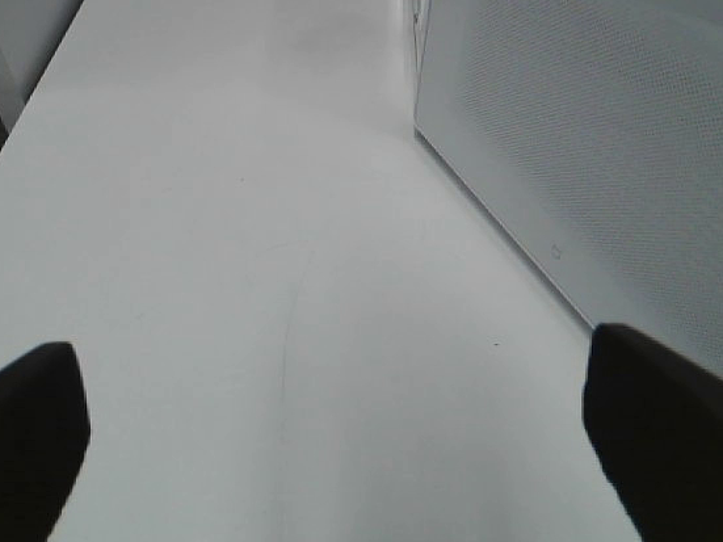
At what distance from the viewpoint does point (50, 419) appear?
0.351 feet

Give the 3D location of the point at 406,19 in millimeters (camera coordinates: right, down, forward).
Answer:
(46, -259, 660)

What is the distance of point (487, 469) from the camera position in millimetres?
367

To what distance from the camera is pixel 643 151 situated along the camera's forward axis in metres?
0.329

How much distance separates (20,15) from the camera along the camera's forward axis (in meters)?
0.552

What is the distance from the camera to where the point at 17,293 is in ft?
1.407

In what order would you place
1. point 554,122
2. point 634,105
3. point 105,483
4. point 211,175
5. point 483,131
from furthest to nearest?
point 211,175 > point 483,131 > point 554,122 > point 105,483 > point 634,105

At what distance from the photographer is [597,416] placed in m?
0.121

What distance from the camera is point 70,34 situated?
0.624 m

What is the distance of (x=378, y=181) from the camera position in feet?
1.672

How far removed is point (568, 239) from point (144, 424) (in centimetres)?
27.8

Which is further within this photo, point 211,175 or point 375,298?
point 211,175

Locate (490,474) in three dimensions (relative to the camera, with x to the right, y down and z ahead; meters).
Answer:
(0.070, 0.111, 0.365)

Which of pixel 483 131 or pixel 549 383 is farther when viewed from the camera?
pixel 483 131

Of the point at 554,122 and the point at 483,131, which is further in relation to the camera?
the point at 483,131

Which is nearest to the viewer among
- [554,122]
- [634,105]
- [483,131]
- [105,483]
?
[634,105]

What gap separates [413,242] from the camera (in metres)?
0.470

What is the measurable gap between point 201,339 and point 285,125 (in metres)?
0.220

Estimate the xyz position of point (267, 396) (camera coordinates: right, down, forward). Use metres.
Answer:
(-0.056, 0.075, 0.388)

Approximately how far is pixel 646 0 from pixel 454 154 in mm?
214

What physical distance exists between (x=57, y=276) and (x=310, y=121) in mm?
240

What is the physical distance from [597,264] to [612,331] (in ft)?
0.963

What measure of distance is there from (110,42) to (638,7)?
1.639 feet
